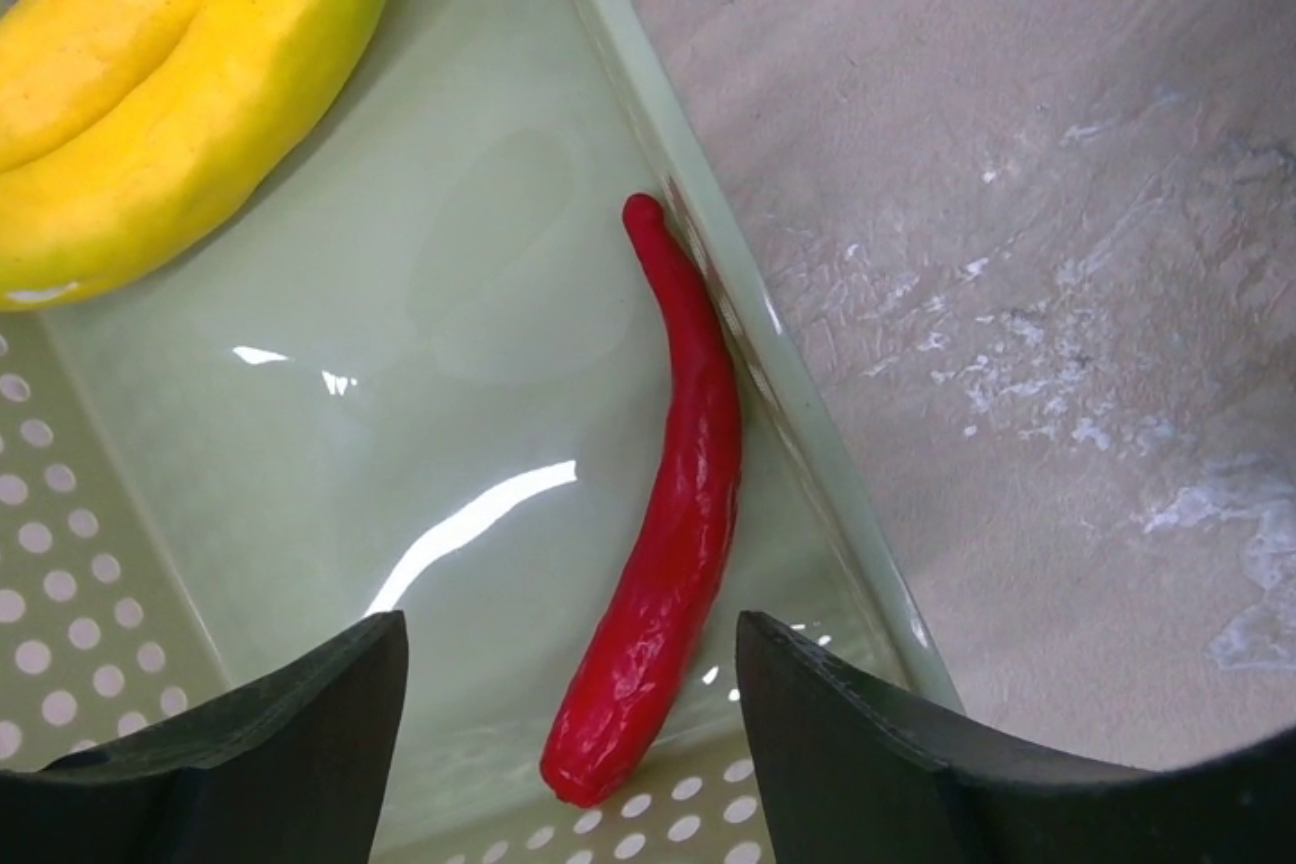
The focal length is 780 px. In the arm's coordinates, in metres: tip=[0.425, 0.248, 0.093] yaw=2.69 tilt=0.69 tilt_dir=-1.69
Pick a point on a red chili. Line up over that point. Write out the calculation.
Red chili: at (636, 661)
Where the gripper would land: (620, 568)
Offset right in the picture ≈ 0.005 m
Offset up in the picture ≈ -0.022 m
Picture right, in the arm's axes = (cos(yaw), sin(yaw)) = (cos(2.69), sin(2.69)) = (-0.900, 0.436)
Picture up, in the arm's axes = (-sin(yaw), cos(yaw)) = (-0.436, -0.900)
Move = offset right × picture right + offset up × picture up = 0.005 × (-0.900, 0.436) + (-0.022) × (-0.436, -0.900) = (0.005, 0.022) m
Goal = tip + move = (0.425, 0.248) + (0.005, 0.022) = (0.430, 0.270) m
Length of the move = √(0.005² + 0.022²) = 0.023 m
Lined up before the move (within 0.02 m)? 0.023 ≥ 0.02, so no
